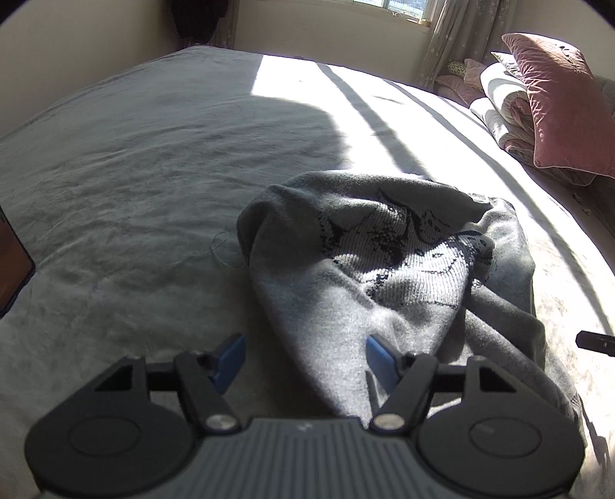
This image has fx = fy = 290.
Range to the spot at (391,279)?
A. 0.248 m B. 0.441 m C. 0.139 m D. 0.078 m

A. 0.248 m

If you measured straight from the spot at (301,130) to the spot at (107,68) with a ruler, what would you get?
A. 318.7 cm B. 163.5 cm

B. 163.5 cm

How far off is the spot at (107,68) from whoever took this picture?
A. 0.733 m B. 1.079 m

B. 1.079 m

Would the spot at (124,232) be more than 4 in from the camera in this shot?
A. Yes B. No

A. Yes

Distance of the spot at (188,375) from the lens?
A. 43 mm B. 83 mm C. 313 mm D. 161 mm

B. 83 mm

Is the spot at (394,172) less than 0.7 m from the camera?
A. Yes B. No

A. Yes

